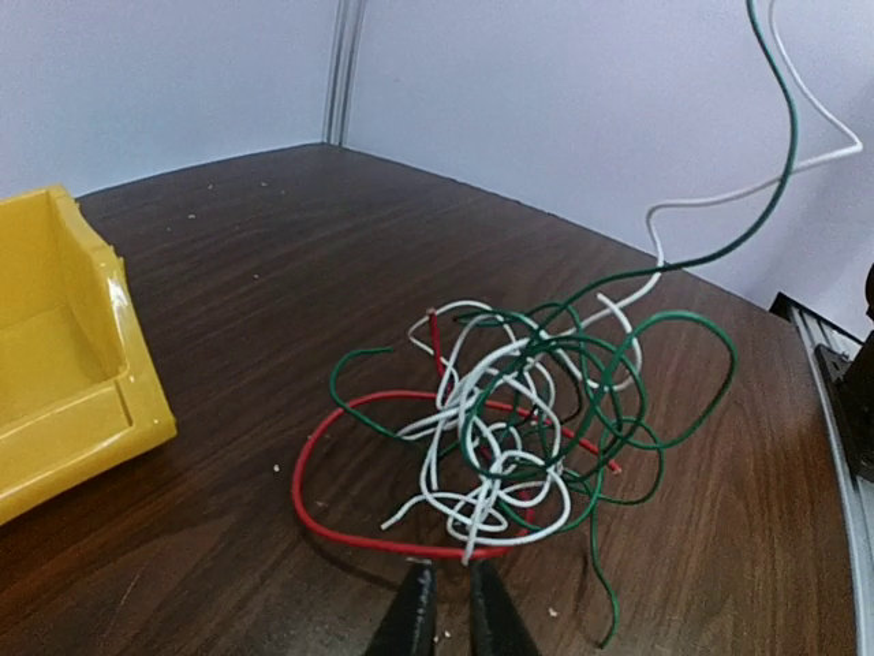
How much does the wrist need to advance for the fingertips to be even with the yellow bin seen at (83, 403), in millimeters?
approx. 38 mm
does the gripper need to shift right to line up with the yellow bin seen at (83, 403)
no
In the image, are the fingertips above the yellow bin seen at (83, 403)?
no
